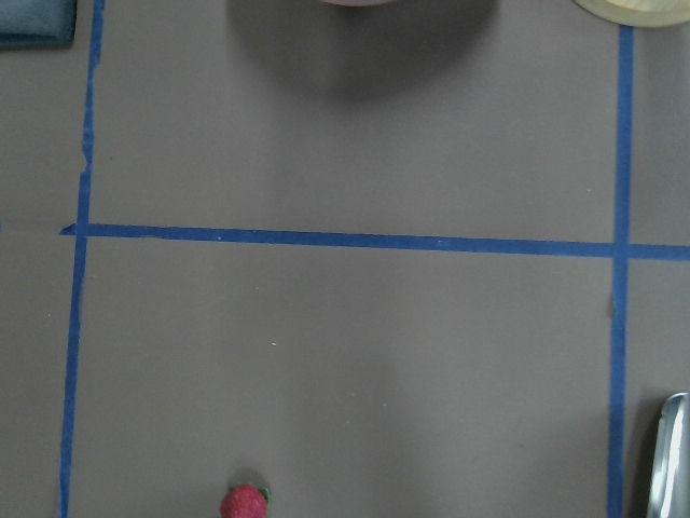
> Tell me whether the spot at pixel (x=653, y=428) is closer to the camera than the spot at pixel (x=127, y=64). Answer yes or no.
yes
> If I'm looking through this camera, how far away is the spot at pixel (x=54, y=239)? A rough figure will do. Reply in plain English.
I'd say 15 inches.
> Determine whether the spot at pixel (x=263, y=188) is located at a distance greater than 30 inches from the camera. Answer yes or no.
no
